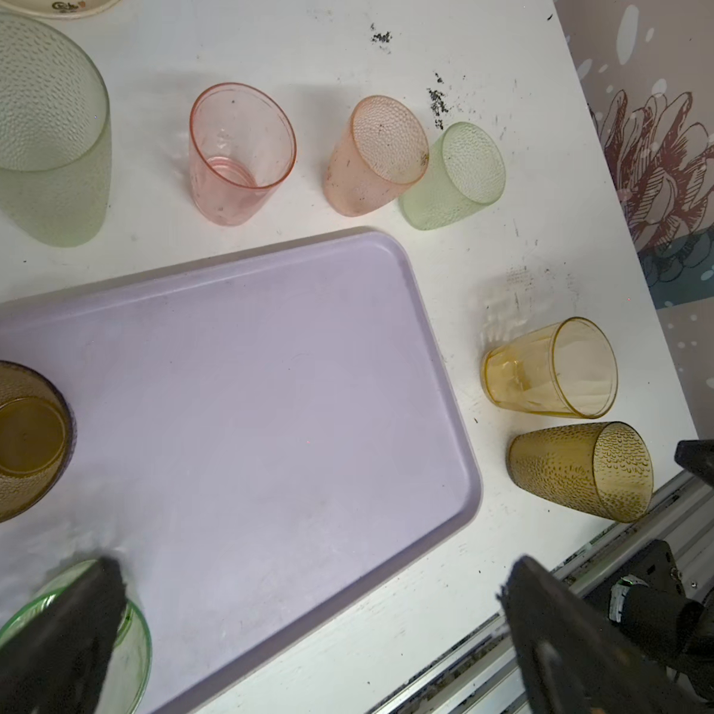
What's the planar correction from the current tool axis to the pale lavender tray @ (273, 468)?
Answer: Left 31 mm, then down 137 mm
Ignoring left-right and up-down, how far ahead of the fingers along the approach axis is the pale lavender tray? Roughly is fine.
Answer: 183 mm
